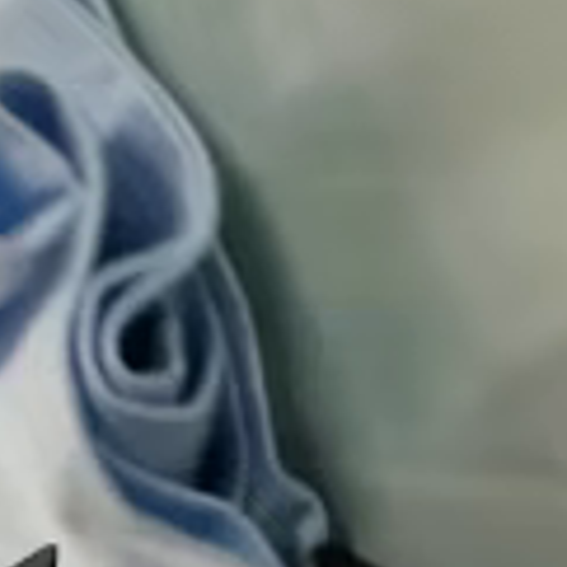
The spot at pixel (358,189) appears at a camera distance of 14.8 cm.
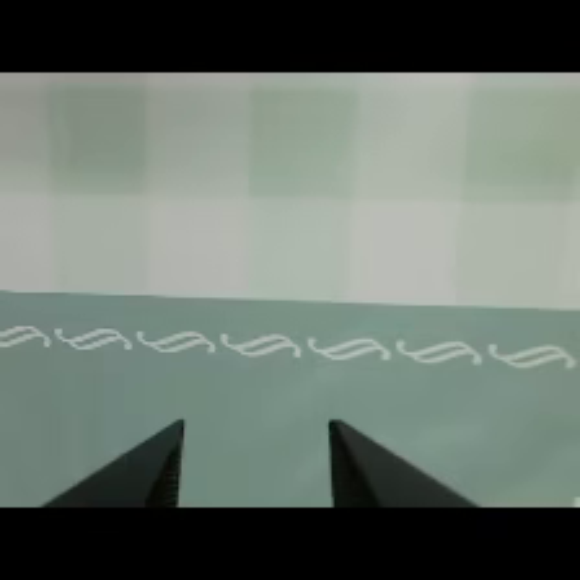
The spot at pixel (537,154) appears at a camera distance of 22.9 cm.
